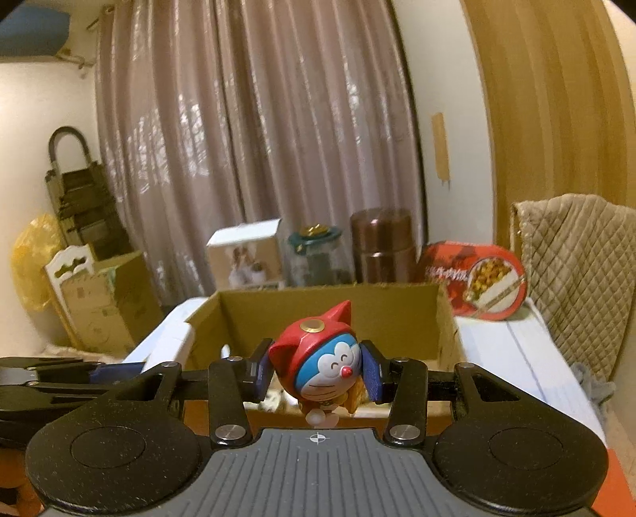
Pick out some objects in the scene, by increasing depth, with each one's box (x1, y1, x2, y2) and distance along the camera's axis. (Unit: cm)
- open cardboard box: [185, 284, 464, 434]; 38.6 cm
- red instant food container: [416, 241, 527, 321]; 45.8 cm
- brown metal canister: [351, 208, 417, 283]; 48.1 cm
- brown cardboard box: [206, 219, 284, 290]; 52.1 cm
- glass jar: [288, 224, 353, 287]; 52.3 cm
- brown cardboard box: [61, 252, 163, 357]; 97.9 cm
- silver curtain: [96, 0, 424, 303]; 131.7 cm

